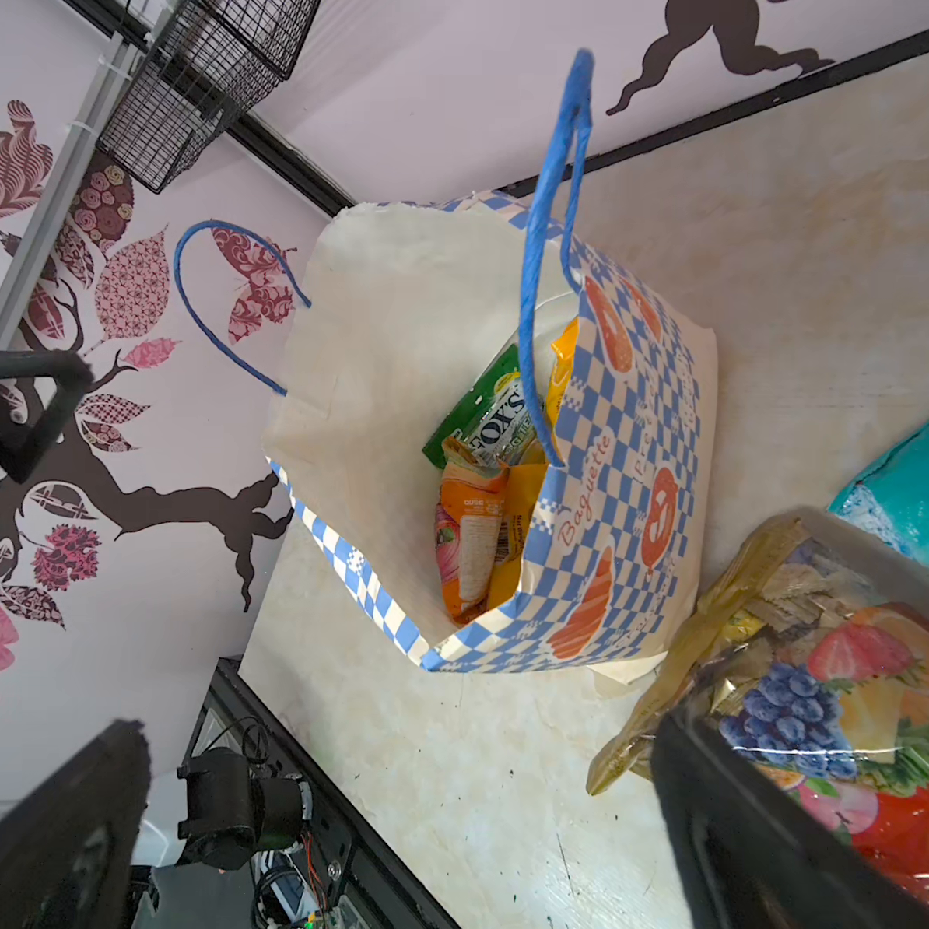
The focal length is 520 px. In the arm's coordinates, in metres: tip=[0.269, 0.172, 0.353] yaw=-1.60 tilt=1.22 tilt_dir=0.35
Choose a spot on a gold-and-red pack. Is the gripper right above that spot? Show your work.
Gold-and-red pack: at (887, 727)
Where the gripper would land: (834, 812)
Gap right in the image ≈ 0.046 m
Gap up in the image ≈ 0.026 m
Image right, in the arm's axes = (cos(yaw), sin(yaw)) = (cos(-1.60), sin(-1.60)) = (-0.029, -1.000)
Image up, in the arm's axes = (-sin(yaw), cos(yaw)) = (1.000, -0.029)
Move = gap right × image right + gap up × image up = 0.046 × (-0.029, -1.000) + 0.026 × (1.000, -0.029) = (0.025, -0.047) m
Target = tip + move = (0.269, 0.172) + (0.025, -0.047) = (0.294, 0.125) m
Length of the move = √(0.025² + (-0.047)²) = 0.053 m
Lined up (within 0.02 m)? 0.053 ≥ 0.02, so no
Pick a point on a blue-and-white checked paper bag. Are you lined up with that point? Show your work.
Blue-and-white checked paper bag: at (628, 453)
Where the gripper would land: (834, 812)
Gap right in the image ≈ 0.002 m
Gap up in the image ≈ 0.131 m
Image right, in the arm's axes = (cos(yaw), sin(yaw)) = (cos(-1.60), sin(-1.60)) = (-0.029, -1.000)
Image up, in the arm's axes = (-sin(yaw), cos(yaw)) = (1.000, -0.029)
Move = gap right × image right + gap up × image up = 0.002 × (-0.029, -1.000) + 0.131 × (1.000, -0.029) = (0.131, -0.006) m
Target = tip + move = (0.269, 0.172) + (0.131, -0.006) = (0.400, 0.166) m
Length of the move = √(0.131² + (-0.006)²) = 0.131 m
Lined up (within 0.02 m)? 0.131 ≥ 0.02, so no
